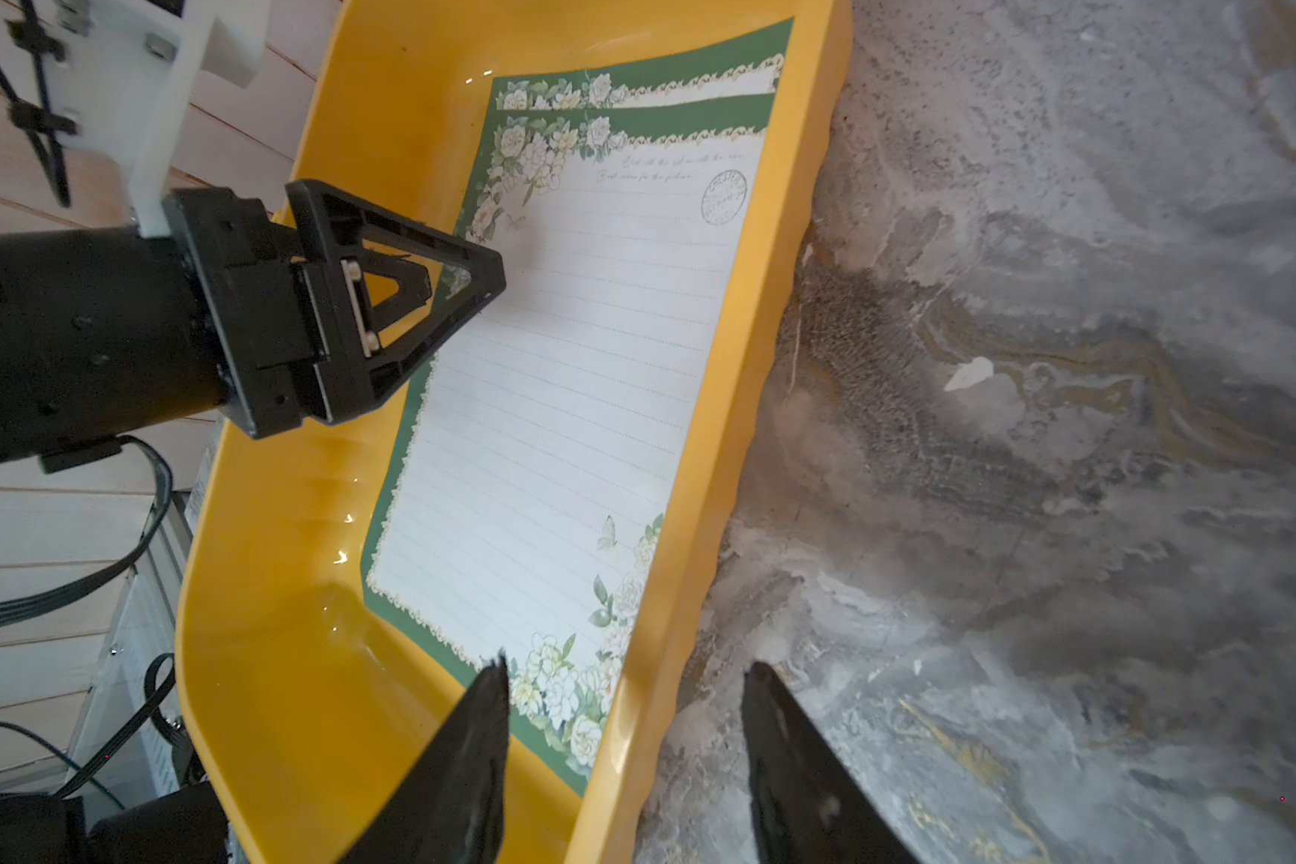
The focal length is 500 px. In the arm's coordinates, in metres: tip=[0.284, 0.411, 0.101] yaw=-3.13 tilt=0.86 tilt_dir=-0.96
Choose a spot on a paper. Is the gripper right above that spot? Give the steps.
Paper: at (609, 198)
Going straight down, the gripper lands at: (772, 625)
Error right in the picture: about -0.060 m
Error up in the picture: about 0.160 m
Picture right, in the arm's axes = (cos(yaw), sin(yaw)) = (cos(-3.13), sin(-3.13)) = (-1.000, -0.012)
Picture up, in the arm's axes = (-sin(yaw), cos(yaw)) = (0.012, -1.000)
Move = error right * picture right + error up * picture up = -0.060 * (-1.000, -0.012) + 0.160 * (0.012, -1.000) = (0.062, -0.159) m
Goal = tip + move = (0.284, 0.411) + (0.062, -0.159) = (0.346, 0.252) m
Length of the move = sqrt(0.062^2 + (-0.159)^2) = 0.171 m
Lined up (within 0.02 m)? 0.171 >= 0.02, so no
